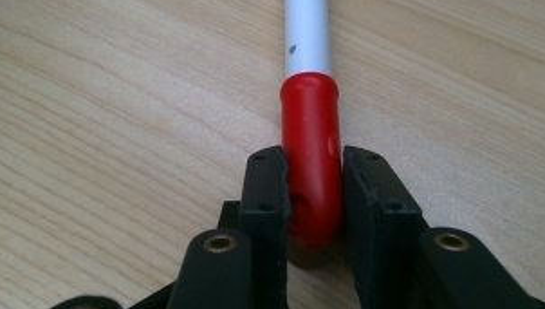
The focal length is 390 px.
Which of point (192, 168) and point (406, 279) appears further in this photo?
point (192, 168)

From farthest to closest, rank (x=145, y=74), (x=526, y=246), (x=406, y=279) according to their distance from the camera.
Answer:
(x=145, y=74) > (x=526, y=246) > (x=406, y=279)

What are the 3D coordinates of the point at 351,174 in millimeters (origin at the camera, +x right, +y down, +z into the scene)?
(17, 4, 87)

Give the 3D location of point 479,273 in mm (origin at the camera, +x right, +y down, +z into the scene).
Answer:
(32, 18, 60)

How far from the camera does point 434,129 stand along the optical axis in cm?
12.1

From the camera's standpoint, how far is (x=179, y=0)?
0.144 m

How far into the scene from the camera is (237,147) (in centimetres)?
12.0

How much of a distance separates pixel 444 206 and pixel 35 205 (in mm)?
117

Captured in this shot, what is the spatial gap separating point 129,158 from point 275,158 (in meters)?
0.052

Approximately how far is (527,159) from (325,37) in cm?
7.2

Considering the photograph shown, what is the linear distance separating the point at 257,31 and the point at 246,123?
0.121 feet

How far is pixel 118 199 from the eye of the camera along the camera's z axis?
0.113 metres

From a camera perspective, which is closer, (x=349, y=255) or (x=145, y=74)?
(x=349, y=255)

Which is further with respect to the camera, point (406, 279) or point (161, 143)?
point (161, 143)

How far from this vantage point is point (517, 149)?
0.118 metres

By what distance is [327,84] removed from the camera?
99 millimetres

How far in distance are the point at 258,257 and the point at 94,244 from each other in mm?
59

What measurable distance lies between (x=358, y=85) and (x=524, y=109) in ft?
0.176

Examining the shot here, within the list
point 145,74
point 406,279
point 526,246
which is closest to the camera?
point 406,279

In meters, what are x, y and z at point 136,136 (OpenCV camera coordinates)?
(-0.042, -0.006, 0.121)

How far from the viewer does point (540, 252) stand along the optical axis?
4.15 inches

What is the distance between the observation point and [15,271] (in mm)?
105

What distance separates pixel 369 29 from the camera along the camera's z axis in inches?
5.40
